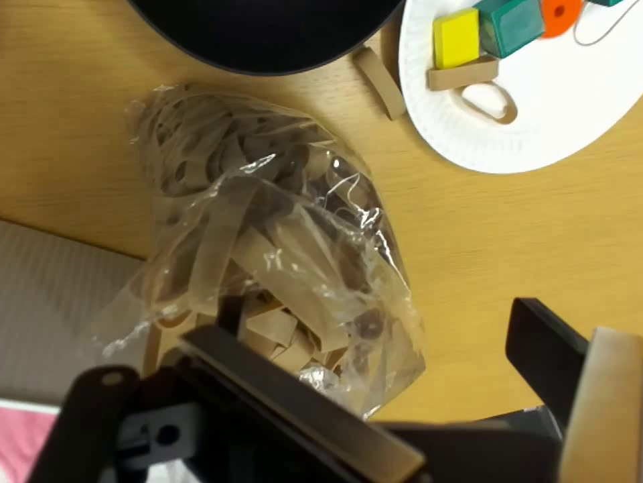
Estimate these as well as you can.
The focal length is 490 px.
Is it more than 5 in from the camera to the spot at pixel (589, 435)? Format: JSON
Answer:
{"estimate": false}
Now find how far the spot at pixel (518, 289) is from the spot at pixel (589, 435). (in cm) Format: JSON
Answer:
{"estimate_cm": 45.8}
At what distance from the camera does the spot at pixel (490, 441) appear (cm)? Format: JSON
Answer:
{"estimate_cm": 9.2}
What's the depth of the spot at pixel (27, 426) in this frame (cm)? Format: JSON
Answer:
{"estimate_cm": 36.2}
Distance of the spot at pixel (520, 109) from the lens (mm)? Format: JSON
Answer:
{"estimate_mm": 385}
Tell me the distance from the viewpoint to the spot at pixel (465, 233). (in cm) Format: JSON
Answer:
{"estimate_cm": 45.1}
